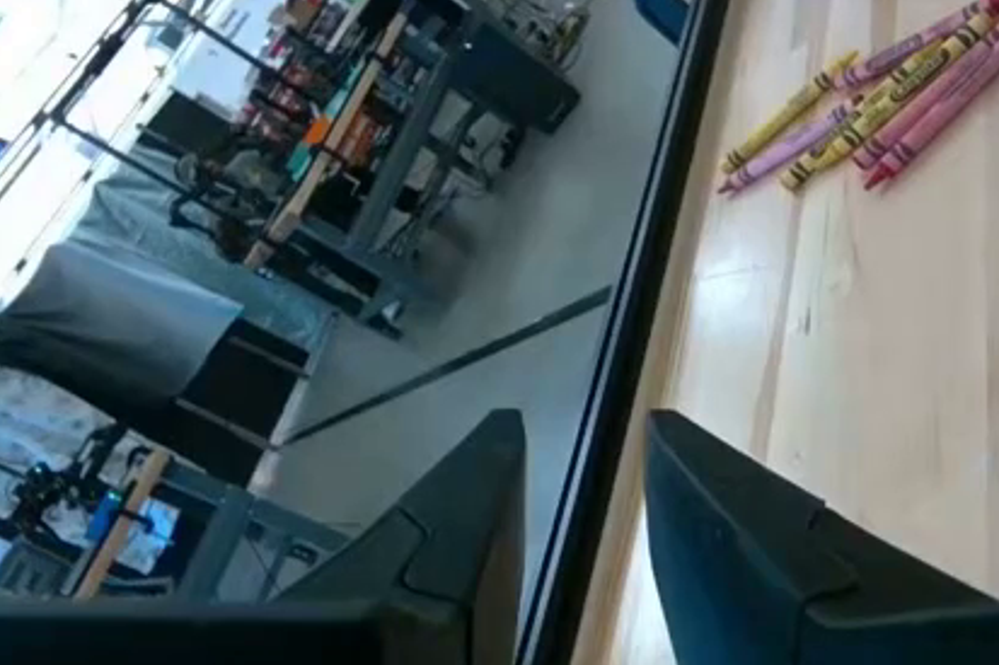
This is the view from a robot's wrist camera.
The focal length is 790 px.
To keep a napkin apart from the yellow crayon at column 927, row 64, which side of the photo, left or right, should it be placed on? Left
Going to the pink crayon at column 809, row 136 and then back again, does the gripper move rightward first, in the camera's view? Yes
